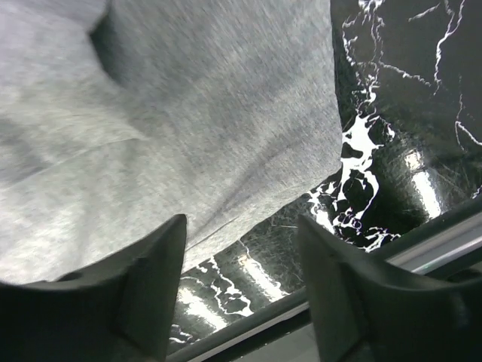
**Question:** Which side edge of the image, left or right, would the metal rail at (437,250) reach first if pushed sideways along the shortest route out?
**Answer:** Right.

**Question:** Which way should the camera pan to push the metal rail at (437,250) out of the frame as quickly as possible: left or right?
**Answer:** Left.

